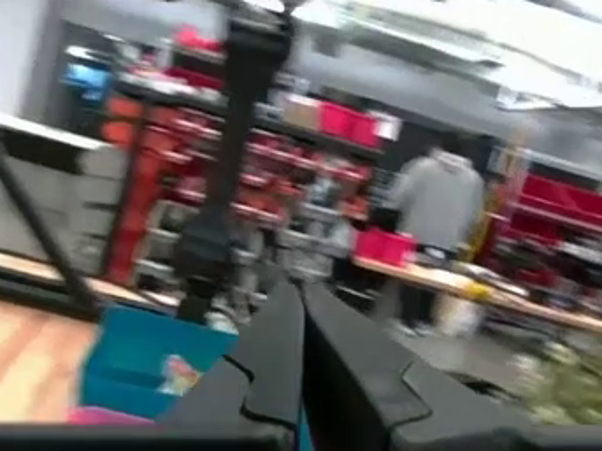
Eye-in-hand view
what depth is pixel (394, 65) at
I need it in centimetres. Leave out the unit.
412.5
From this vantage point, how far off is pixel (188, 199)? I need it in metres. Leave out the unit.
2.363
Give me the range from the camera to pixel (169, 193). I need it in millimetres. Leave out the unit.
2391
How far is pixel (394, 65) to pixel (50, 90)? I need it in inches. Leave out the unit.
94.8
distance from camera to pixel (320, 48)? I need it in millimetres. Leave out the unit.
4036
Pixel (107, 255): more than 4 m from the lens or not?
No.
